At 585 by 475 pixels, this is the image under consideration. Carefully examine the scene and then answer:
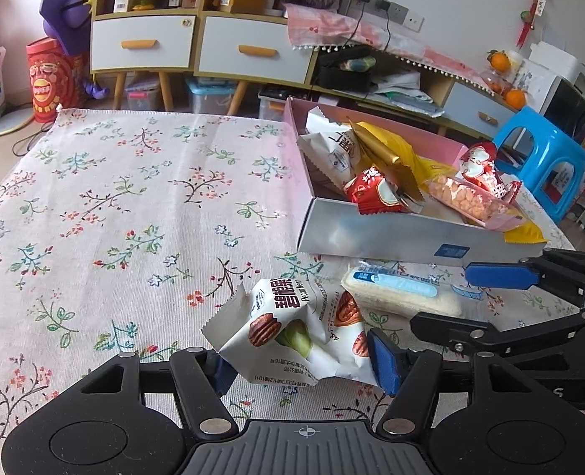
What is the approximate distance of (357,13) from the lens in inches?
39.45

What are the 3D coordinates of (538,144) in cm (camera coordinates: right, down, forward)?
(87.3, -35.7, 82.7)

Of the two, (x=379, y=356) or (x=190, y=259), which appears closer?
(x=379, y=356)

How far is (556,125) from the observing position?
1.04 meters

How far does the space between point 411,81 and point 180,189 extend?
1106 mm

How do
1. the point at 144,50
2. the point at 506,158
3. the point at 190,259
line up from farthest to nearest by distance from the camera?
the point at 506,158 → the point at 144,50 → the point at 190,259

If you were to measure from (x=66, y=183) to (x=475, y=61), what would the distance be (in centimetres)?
159.9

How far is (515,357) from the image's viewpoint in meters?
0.10

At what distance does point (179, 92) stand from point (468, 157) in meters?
1.06

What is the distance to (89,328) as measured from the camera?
0.480ft

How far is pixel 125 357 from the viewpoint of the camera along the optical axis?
0.09m

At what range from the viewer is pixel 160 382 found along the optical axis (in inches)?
3.27

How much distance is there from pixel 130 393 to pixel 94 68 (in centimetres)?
115.9

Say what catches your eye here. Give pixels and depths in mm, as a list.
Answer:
- desk (119,205): 222 mm
- pecan packet (295,331): 119 mm

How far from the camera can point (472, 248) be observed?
228 mm

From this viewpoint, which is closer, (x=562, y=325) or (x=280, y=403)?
(x=562, y=325)

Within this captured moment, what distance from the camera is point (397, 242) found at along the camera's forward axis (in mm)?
217

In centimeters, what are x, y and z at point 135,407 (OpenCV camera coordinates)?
(-3.8, 3.9, 5.9)
